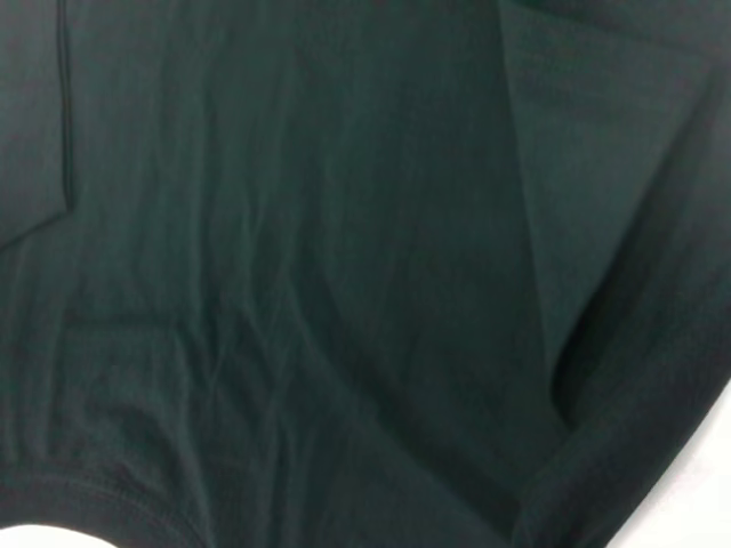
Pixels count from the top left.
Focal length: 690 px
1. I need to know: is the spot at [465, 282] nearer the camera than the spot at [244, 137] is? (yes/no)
Yes.
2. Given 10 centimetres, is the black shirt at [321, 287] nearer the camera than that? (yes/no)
No.
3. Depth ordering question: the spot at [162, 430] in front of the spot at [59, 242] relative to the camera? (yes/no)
Yes.
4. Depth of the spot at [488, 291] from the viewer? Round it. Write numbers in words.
Twenty-three centimetres.
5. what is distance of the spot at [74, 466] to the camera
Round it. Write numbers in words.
Thirty-one centimetres.
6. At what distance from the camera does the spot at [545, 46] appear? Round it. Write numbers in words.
Twenty-four centimetres.
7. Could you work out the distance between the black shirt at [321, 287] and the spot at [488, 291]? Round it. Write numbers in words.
Seven centimetres.
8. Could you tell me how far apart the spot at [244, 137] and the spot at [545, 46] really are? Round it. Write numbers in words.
Thirteen centimetres.
